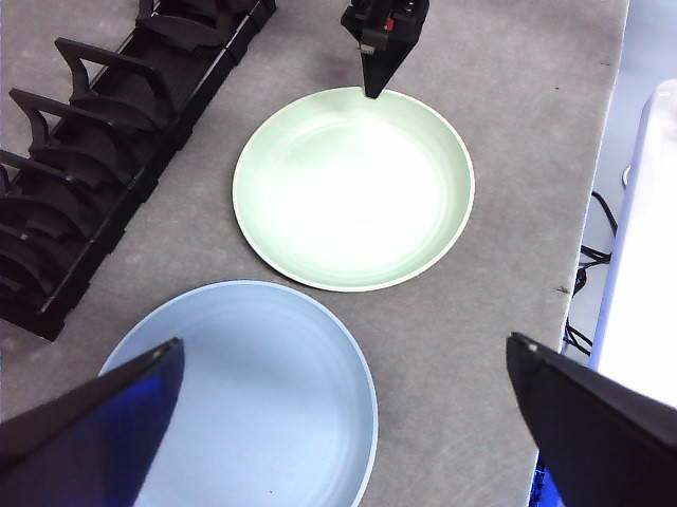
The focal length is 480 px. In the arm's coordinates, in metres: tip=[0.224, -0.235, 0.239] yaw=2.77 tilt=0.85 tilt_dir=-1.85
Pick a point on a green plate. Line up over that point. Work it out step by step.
Green plate: pixel (353, 185)
Going straight down, the gripper lands at: (381, 445)
Offset right in the picture ~ -0.017 m
Offset up in the picture ~ 0.214 m
Picture right, in the arm's axes = (cos(yaw), sin(yaw)) = (cos(2.77), sin(2.77)) = (-0.932, 0.363)
Picture up, in the arm's axes = (-sin(yaw), cos(yaw)) = (-0.363, -0.932)
Move = offset right * picture right + offset up * picture up = -0.017 * (-0.932, 0.363) + 0.214 * (-0.363, -0.932) = (-0.062, -0.206) m
Target = tip + move = (0.224, -0.235) + (-0.062, -0.206) = (0.162, -0.441) m
Length of the move = sqrt((-0.062)**2 + (-0.206)**2) = 0.215 m
Already lined up (within 0.02 m)? 0.215 >= 0.02, so no
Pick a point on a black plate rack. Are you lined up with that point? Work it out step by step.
Black plate rack: pixel (92, 168)
Going straight down, the gripper lands at: (381, 445)
Offset right in the picture ~ -0.239 m
Offset up in the picture ~ 0.223 m
Picture right, in the arm's axes = (cos(yaw), sin(yaw)) = (cos(2.77), sin(2.77)) = (-0.932, 0.363)
Picture up, in the arm's axes = (-sin(yaw), cos(yaw)) = (-0.363, -0.932)
Move = offset right * picture right + offset up * picture up = -0.239 * (-0.932, 0.363) + 0.223 * (-0.363, -0.932) = (0.142, -0.295) m
Target = tip + move = (0.224, -0.235) + (0.142, -0.295) = (0.366, -0.530) m
Length of the move = sqrt(0.142**2 + (-0.295)**2) = 0.327 m
Lined up (within 0.02 m)? 0.327 >= 0.02, so no
